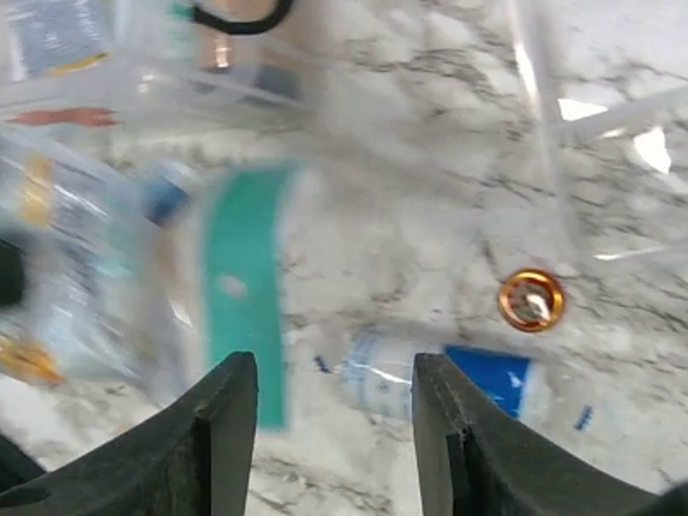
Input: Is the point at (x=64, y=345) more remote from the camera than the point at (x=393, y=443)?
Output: no
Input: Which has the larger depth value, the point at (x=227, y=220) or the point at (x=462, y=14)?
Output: the point at (x=462, y=14)
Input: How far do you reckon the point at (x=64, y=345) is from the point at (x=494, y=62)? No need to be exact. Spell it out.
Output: two hundred four millimetres
